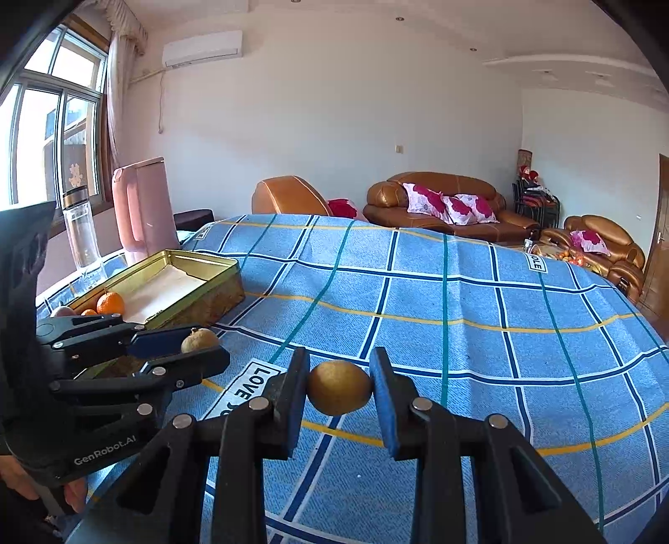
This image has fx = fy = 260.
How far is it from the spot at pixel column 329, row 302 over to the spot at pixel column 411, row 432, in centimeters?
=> 24.9cm
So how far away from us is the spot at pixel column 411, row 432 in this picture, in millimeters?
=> 68mm
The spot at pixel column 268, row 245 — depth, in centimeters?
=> 42.0cm
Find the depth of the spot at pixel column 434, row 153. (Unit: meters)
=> 2.657m
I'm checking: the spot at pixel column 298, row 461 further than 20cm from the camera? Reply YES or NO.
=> NO
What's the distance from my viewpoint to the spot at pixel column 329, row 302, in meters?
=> 0.314m
